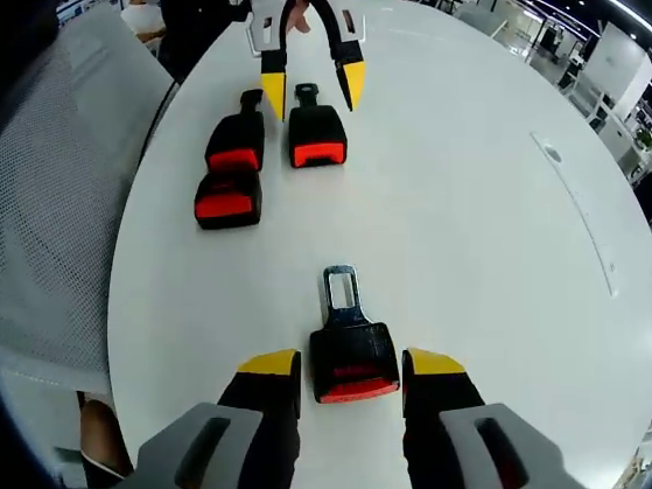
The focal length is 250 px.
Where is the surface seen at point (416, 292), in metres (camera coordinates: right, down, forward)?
(0.065, 0.034, 0.167)

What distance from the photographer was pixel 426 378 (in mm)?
76

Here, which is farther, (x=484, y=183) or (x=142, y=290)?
(x=484, y=183)

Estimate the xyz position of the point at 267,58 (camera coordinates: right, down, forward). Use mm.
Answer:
(-52, -157, 162)

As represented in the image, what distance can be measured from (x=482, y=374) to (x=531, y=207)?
20.5 cm

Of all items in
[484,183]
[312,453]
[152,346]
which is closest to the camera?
[312,453]

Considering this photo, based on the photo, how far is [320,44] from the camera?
1.231 ft

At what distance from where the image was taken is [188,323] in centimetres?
15.0

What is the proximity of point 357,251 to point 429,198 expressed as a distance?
0.088m

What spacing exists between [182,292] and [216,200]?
73mm

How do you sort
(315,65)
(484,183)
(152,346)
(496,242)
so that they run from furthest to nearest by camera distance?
(315,65) → (484,183) → (496,242) → (152,346)

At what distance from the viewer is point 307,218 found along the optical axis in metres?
0.192

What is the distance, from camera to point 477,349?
147 mm

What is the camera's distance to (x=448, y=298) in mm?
166

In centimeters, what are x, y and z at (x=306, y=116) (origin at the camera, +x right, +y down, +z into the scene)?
(-2.0, -12.0, 21.0)

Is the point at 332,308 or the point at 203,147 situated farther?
the point at 203,147

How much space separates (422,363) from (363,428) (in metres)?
0.080

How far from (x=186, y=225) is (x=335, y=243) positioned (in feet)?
0.415

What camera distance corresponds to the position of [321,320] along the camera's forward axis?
156mm

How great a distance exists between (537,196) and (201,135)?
1.367 ft

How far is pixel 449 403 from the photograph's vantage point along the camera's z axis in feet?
0.199

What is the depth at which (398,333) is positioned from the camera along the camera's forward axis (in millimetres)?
154
